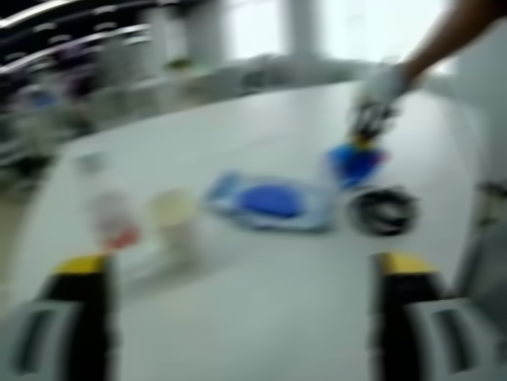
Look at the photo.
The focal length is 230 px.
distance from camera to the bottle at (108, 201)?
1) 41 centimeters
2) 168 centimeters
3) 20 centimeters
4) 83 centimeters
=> 3) 20 centimeters
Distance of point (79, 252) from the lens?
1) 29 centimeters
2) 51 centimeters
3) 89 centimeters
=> 1) 29 centimeters
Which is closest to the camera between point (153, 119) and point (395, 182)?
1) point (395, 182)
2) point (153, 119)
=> 1) point (395, 182)
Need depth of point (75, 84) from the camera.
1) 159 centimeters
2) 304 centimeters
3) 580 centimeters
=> 1) 159 centimeters
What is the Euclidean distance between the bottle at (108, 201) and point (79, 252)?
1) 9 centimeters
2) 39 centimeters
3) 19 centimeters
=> 3) 19 centimeters
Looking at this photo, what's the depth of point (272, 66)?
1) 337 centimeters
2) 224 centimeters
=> 2) 224 centimeters
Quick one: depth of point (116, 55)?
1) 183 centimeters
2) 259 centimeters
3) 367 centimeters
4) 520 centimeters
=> 1) 183 centimeters
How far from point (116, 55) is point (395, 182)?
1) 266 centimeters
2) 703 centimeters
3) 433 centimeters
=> 1) 266 centimeters
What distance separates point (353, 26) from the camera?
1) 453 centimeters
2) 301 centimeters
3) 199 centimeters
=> 3) 199 centimeters
